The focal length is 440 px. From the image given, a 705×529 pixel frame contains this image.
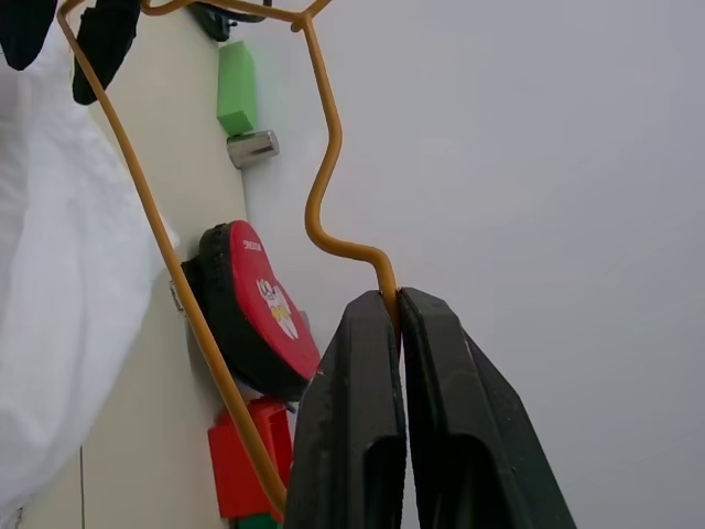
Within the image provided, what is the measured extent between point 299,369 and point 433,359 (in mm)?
458

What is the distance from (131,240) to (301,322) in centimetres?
27.8

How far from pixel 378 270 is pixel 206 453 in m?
0.47

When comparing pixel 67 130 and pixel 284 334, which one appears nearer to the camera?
pixel 67 130

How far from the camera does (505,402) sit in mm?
65

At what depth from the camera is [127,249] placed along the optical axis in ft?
1.28

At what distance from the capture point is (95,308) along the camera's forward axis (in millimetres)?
333

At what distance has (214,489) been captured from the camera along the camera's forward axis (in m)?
0.48

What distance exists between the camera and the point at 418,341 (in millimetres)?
74

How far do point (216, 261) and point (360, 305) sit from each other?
42.7 centimetres

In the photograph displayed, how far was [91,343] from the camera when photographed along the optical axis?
31.8cm

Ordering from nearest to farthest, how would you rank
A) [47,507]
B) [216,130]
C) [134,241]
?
1. [47,507]
2. [134,241]
3. [216,130]

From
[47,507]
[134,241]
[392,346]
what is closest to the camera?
[392,346]

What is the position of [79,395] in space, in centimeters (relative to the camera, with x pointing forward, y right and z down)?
(29.1, -18.0, 8.8)

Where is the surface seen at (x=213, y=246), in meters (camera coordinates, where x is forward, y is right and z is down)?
(0.498, -0.153, -0.020)

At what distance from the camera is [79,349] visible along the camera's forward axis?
0.30m

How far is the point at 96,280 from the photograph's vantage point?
0.34m

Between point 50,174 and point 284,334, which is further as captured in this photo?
point 284,334

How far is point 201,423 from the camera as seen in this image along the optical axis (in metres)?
0.49

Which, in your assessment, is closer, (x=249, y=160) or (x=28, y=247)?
(x=28, y=247)

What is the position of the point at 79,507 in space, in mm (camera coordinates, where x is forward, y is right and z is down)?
(305, -189, 172)

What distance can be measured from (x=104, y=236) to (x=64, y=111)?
106mm

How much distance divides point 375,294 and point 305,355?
1.531ft
